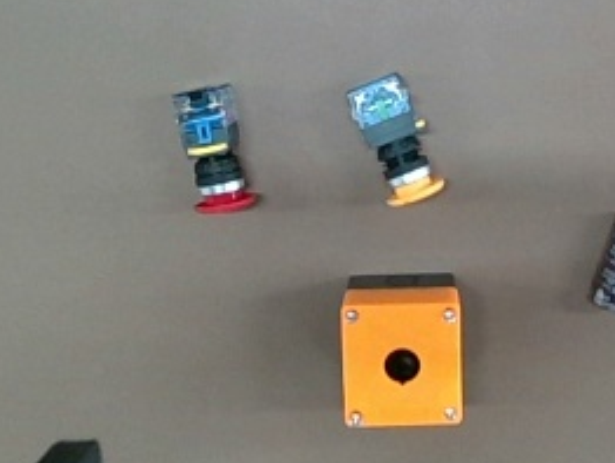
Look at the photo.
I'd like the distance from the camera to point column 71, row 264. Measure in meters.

~0.634 meters

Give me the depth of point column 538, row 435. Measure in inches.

~24.8 inches

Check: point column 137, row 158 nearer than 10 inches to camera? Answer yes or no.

no

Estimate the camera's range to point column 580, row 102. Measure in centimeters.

~56.8 centimeters

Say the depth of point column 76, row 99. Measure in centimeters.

~60.5 centimeters

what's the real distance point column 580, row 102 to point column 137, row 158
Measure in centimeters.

~29.1 centimeters

